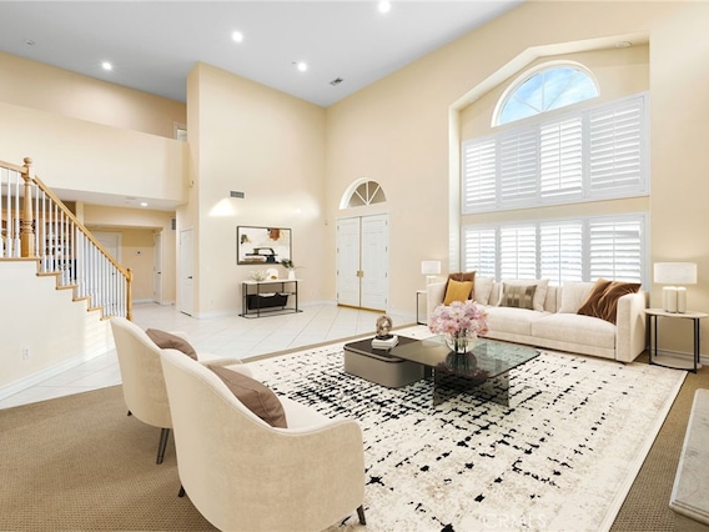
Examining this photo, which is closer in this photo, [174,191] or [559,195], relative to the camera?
[559,195]

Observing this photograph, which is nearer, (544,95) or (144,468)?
(144,468)

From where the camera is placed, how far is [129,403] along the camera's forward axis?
2.38m

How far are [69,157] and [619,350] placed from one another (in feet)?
29.5

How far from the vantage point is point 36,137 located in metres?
6.06

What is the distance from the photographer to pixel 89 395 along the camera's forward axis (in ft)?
10.6

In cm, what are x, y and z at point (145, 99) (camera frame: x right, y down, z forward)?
(-520, -415, 878)

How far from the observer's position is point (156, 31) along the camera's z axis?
20.4ft

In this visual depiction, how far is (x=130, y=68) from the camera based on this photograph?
7.48m

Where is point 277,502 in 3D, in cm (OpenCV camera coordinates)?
(-28, 86, 128)

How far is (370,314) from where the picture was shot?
7962mm

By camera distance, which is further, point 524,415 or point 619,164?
point 619,164

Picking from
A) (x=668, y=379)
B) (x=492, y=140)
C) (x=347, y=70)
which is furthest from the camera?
(x=347, y=70)

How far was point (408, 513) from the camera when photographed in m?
1.73

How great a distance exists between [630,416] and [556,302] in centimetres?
269

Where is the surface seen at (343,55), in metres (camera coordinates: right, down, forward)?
(-0.21, -4.20, 7.05)

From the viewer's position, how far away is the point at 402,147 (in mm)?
7605

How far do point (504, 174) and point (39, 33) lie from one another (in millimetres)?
8648

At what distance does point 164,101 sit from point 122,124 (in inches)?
47.9

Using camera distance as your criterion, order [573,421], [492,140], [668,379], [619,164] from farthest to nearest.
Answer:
[492,140], [619,164], [668,379], [573,421]

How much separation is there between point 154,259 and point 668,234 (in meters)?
11.4

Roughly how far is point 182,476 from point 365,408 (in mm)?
1534

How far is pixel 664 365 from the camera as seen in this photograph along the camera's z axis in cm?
401
